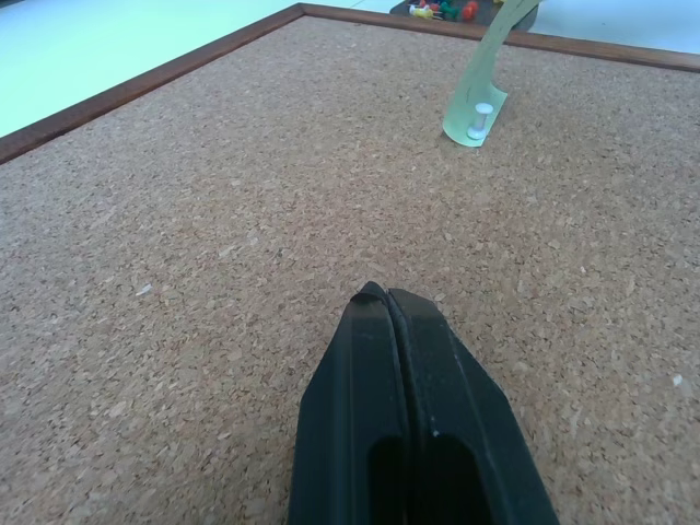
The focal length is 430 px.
Query: please estimate depth for the spot at 121,300
I need it in millimetres. A rough figure will do.
Result: 118 millimeters
Query: Depth estimate for the white pin @ 480,111, please. I need it in millimetres. A rough figure will do.
Result: 169 millimeters
Query: How far would I have to move to get from the spot at 272,374 to the white pin @ 480,111 in a straight line, in millimetres? A rough figure will do.
Result: 130 millimeters
Query: How far does the spot at 314,28 lie from the point of view of this shot, in millimetres? A rough figure will do.
Result: 278 millimeters
Query: Check which of the spot at 558,370 and the spot at 392,140 is farther from the camera.
Result: the spot at 392,140
